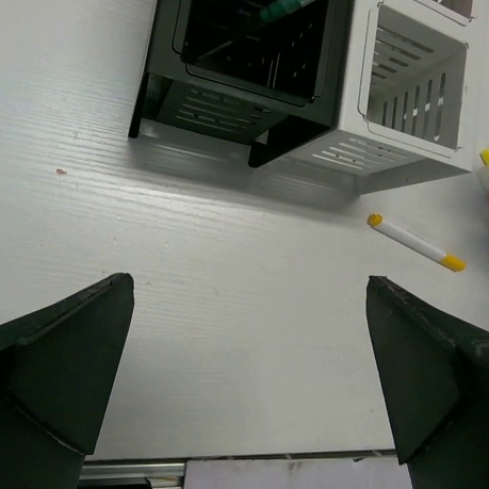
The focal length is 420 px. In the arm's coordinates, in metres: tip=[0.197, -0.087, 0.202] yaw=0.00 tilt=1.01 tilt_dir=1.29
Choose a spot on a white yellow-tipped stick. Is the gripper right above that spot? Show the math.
White yellow-tipped stick: pixel (394, 232)
Going straight down, the gripper lands at: (157, 273)
Error right in the image ≈ 0.225 m
Error up in the image ≈ 0.039 m
Image right, in the arm's axes = (cos(yaw), sin(yaw)) = (cos(0.00), sin(0.00)) = (1.000, 0.000)
Image up, in the arm's axes = (-sin(yaw), cos(yaw)) = (0.000, 1.000)
Move = error right · image right + error up · image up = 0.225 · (1.000, 0.000) + 0.039 · (0.000, 1.000) = (0.225, 0.039) m
New position = tip + move = (0.197, -0.087) + (0.225, 0.039) = (0.422, -0.048) m
Distance to move = √(0.225² + 0.039²) = 0.228 m
Lined up (within 0.02 m)? 0.228 ≥ 0.02, so no
